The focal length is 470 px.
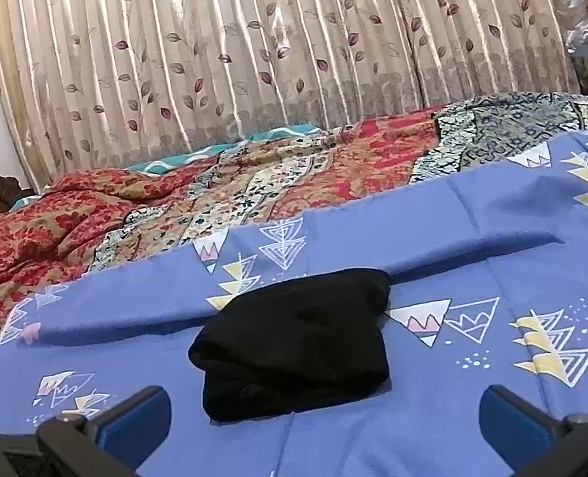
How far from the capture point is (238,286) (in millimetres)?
751

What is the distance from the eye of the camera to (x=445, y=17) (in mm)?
1277

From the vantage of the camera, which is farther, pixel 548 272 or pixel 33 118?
pixel 33 118

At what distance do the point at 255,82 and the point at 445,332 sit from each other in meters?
1.142

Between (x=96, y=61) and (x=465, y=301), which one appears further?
(x=96, y=61)

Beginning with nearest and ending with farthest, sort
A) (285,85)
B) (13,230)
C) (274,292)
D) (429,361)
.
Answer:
(429,361)
(274,292)
(13,230)
(285,85)

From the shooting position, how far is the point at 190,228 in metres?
0.894

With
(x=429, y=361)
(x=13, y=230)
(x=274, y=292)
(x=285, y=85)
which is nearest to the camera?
(x=429, y=361)

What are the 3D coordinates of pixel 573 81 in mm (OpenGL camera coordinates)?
(845, 504, -1215)

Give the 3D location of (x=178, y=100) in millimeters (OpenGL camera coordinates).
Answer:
(-380, 457, -1480)

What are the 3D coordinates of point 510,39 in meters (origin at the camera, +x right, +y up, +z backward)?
(0.657, 0.633, -1.266)

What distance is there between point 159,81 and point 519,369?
1.421 meters

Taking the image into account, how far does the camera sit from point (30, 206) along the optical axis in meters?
1.253

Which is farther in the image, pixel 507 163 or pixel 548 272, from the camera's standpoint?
pixel 507 163

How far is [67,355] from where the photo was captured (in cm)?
79.0

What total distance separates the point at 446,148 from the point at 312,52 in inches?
28.64

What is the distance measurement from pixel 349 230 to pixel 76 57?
1336 mm

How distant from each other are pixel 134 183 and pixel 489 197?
1052mm

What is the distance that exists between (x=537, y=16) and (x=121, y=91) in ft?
4.513

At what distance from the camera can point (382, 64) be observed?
4.513 feet

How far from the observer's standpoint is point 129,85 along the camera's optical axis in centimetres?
150.4

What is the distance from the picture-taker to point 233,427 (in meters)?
0.479

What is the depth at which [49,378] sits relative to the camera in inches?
28.35
